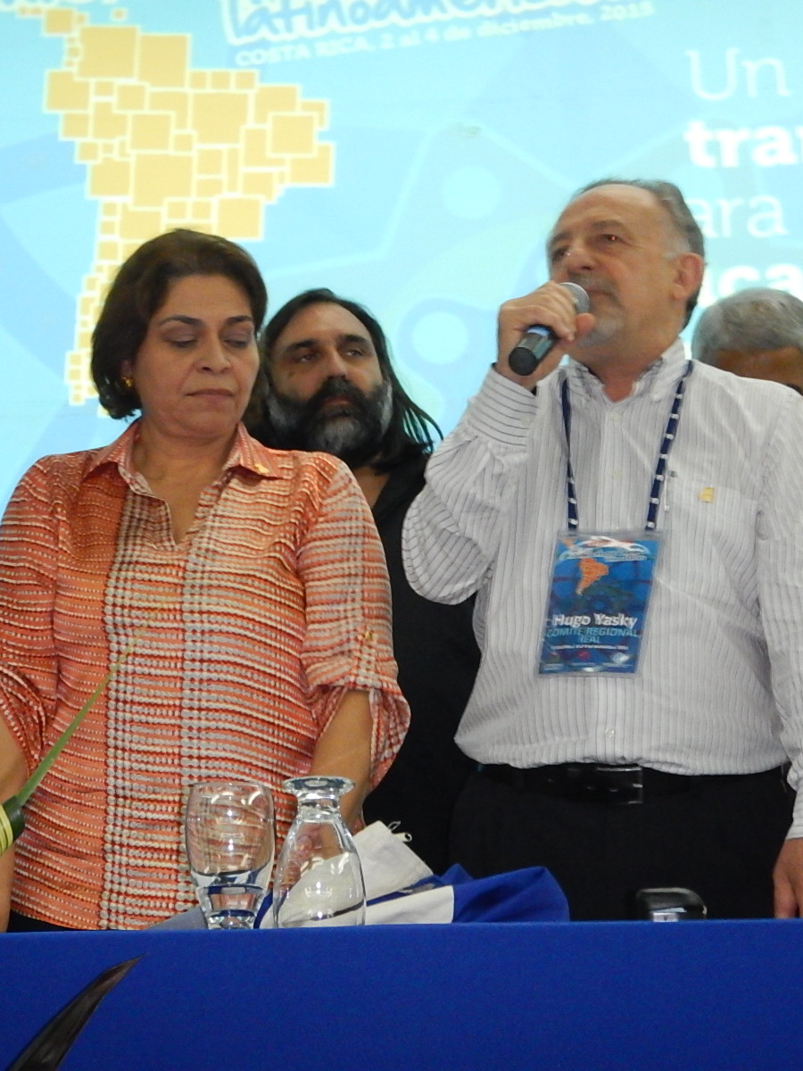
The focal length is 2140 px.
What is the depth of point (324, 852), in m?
1.909
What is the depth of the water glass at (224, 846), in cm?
196.0
